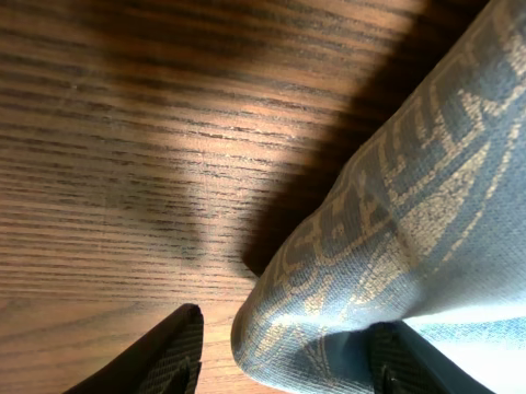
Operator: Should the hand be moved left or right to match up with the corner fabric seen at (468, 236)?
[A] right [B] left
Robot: A
